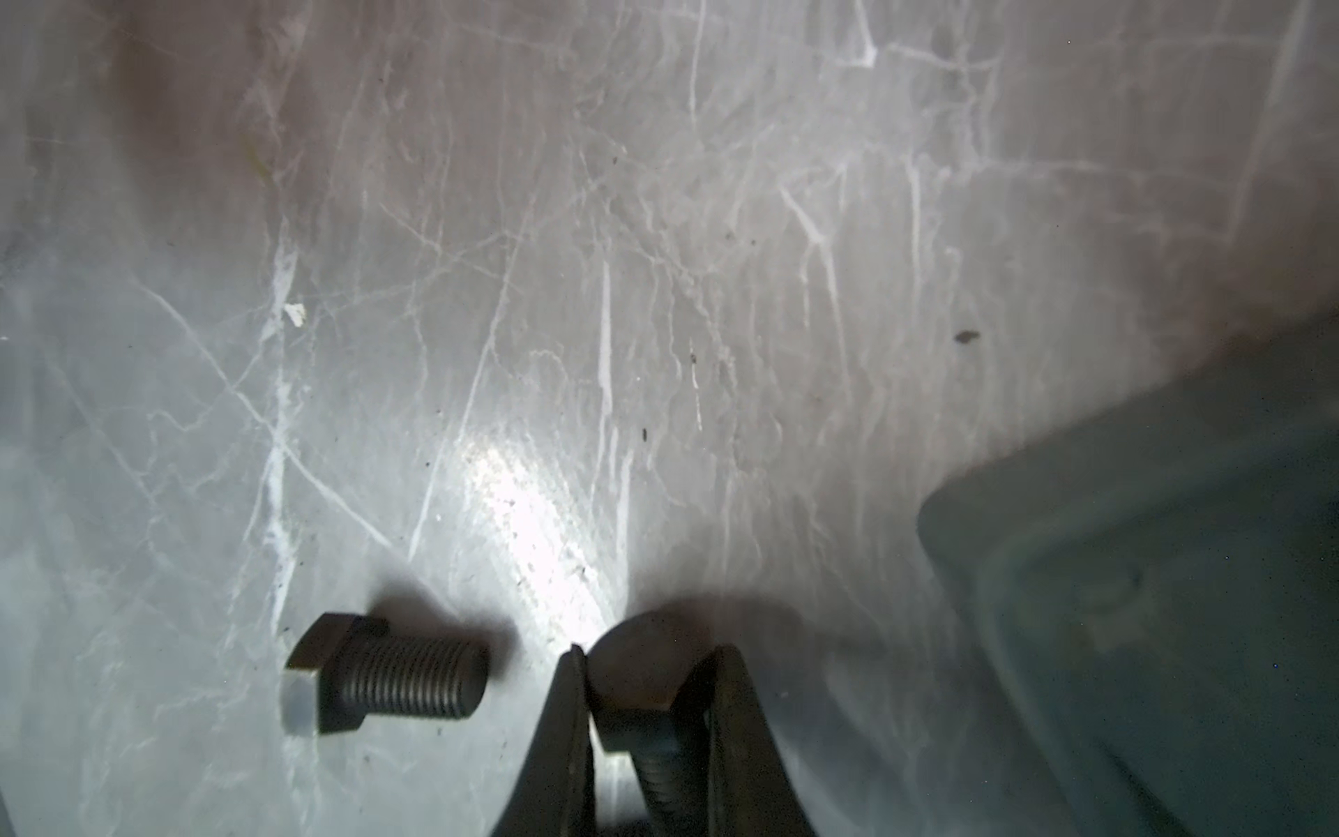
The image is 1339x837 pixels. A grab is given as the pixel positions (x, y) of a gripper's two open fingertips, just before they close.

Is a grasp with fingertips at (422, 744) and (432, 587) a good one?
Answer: Yes

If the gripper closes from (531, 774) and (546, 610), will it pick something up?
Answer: No

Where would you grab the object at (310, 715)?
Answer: [[296, 626], [554, 653]]

